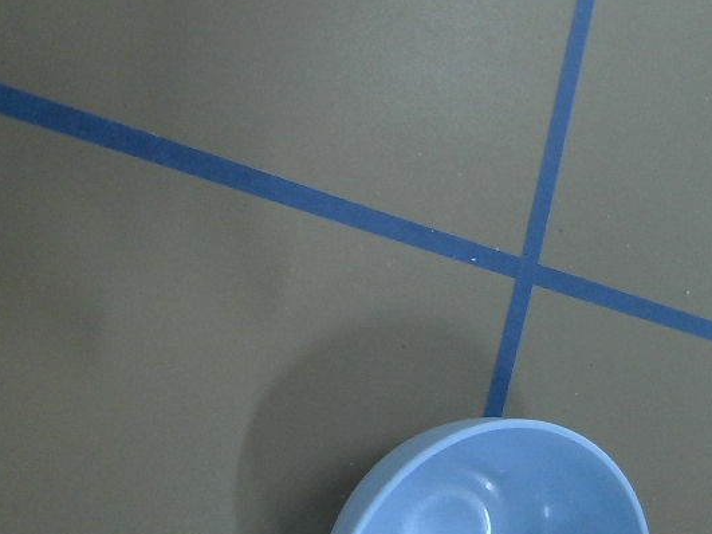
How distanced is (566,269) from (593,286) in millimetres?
18

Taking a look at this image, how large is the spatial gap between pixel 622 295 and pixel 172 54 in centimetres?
23.3

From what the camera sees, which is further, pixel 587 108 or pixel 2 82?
pixel 587 108

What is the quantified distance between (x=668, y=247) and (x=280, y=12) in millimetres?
221

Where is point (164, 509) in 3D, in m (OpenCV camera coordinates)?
(-0.072, 0.091, 0.234)

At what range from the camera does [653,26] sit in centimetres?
31.2

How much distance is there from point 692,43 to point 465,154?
14.8 centimetres

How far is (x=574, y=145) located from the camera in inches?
11.66

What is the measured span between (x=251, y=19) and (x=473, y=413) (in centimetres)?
19.1

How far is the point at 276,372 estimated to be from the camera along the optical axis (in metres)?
0.248

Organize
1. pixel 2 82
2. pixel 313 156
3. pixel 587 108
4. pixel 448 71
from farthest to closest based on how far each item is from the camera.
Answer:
1. pixel 587 108
2. pixel 448 71
3. pixel 313 156
4. pixel 2 82

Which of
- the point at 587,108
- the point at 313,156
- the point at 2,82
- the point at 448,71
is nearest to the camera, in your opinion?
the point at 2,82

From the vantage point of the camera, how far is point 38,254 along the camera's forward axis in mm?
219

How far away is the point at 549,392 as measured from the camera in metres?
0.293

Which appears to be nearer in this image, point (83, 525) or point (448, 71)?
point (83, 525)

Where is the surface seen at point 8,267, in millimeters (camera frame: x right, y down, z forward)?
(-120, 0, 216)

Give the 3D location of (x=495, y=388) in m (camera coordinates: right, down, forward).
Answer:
(0.064, 0.055, 0.283)

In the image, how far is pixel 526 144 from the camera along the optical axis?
287 millimetres

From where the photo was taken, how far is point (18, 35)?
21.7 cm

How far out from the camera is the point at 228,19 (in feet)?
0.791

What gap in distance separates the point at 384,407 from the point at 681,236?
0.182m

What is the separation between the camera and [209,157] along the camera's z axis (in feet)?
0.783

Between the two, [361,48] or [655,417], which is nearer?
[361,48]
